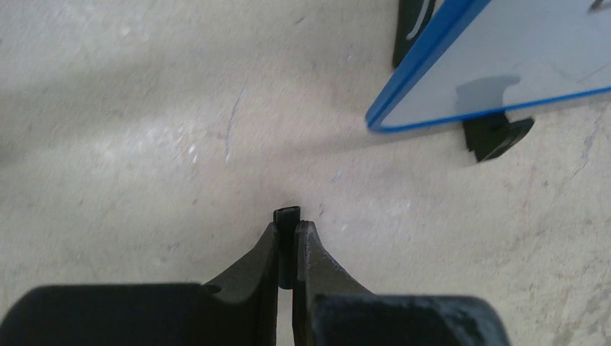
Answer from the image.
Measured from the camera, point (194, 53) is 0.141 m away.
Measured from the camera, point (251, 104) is 0.149 m away.
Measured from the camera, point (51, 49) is 0.133 m away.
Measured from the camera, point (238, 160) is 0.153 m away.
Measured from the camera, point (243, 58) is 0.144 m away.
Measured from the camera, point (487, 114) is 0.144 m away.
